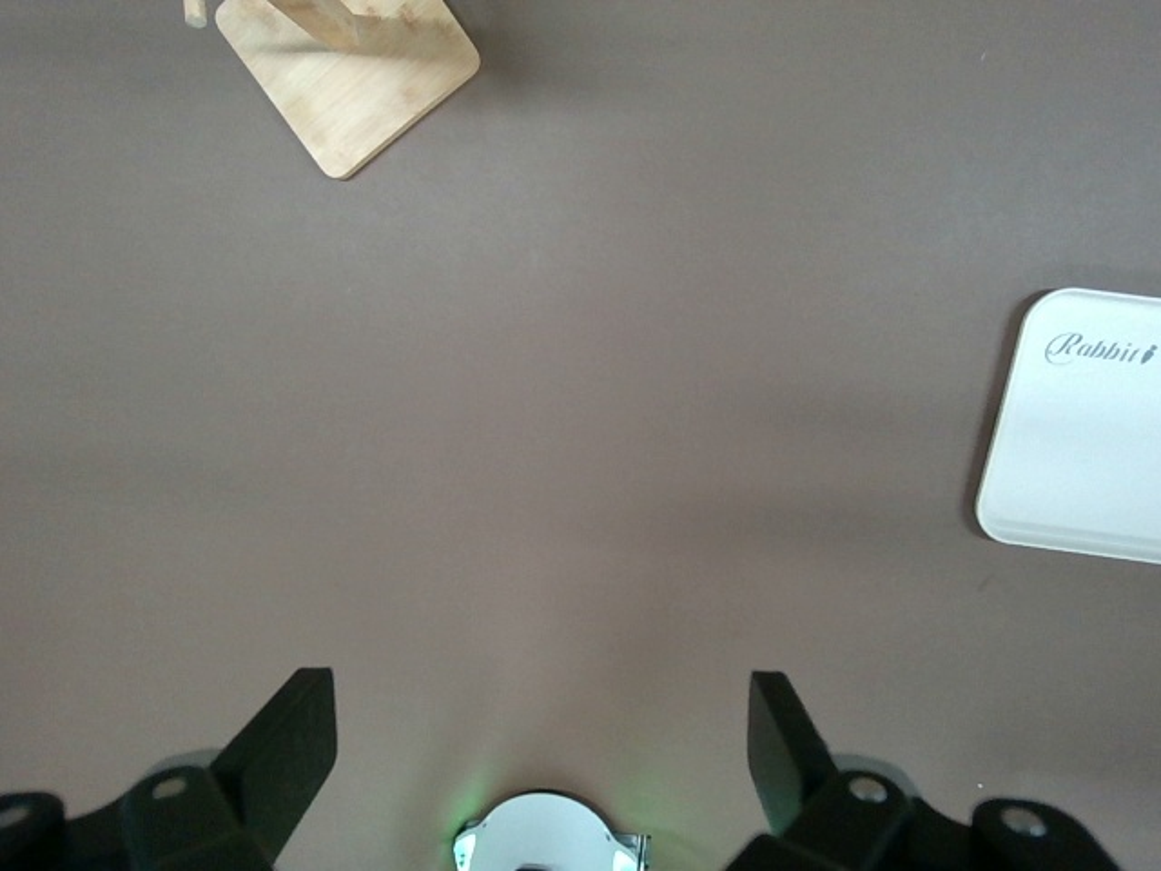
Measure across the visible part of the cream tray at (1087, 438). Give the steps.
Physical size ≈ 22.3 cm
Edge pixels: (1064, 550), (1094, 290)
Size in the image = sqrt((1094 - 1064)^2 + (550 - 290)^2) = 262 px
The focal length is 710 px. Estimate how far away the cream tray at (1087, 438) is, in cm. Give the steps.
Distance from the camera = focal length * physical size / size in the image = 710 * 22.3 / 262 = 60.4 cm
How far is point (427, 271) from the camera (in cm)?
60.5
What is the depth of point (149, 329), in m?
0.631
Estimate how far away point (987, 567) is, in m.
0.628
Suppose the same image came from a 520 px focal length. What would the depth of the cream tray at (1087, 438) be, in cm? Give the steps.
Distance from the camera = focal length * physical size / size in the image = 520 * 22.3 / 262 = 44.3 cm
